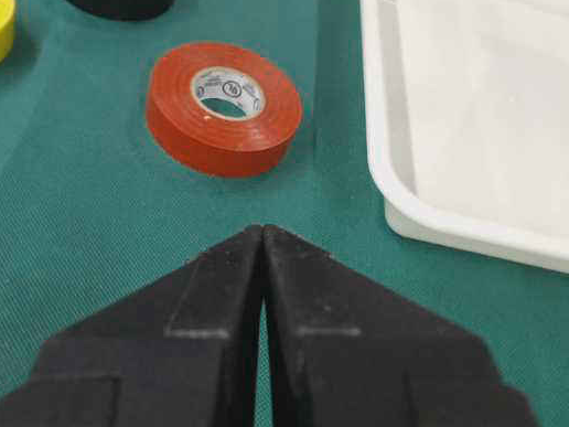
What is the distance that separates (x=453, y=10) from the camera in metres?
0.50

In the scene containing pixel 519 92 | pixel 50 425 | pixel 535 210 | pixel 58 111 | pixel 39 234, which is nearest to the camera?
pixel 50 425

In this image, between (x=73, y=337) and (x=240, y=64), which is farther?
(x=240, y=64)

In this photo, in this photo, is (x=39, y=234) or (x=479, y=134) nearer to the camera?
(x=39, y=234)

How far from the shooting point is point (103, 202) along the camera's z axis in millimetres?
307

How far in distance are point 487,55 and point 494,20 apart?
0.05 meters

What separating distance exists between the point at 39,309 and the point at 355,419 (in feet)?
0.71

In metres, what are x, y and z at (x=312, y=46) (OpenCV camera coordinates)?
(0.016, -0.098, 0.424)

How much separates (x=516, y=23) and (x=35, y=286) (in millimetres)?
388

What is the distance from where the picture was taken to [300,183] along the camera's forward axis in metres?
0.35

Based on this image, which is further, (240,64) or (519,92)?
(519,92)

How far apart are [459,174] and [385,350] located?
0.32 meters

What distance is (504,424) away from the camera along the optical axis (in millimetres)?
72

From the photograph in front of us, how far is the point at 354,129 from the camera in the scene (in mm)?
387

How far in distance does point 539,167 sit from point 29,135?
10.87 inches

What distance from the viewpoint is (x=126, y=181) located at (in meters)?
0.32

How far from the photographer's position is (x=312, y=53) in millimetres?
419

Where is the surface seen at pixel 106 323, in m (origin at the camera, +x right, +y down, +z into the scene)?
(-0.023, 0.014, 0.090)

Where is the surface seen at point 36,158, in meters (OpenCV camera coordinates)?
(-0.109, -0.024, 0.311)

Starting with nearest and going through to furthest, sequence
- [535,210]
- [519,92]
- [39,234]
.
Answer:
[39,234] < [535,210] < [519,92]

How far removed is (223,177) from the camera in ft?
1.10

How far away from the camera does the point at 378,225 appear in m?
0.35

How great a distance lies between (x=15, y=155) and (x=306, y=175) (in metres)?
0.14
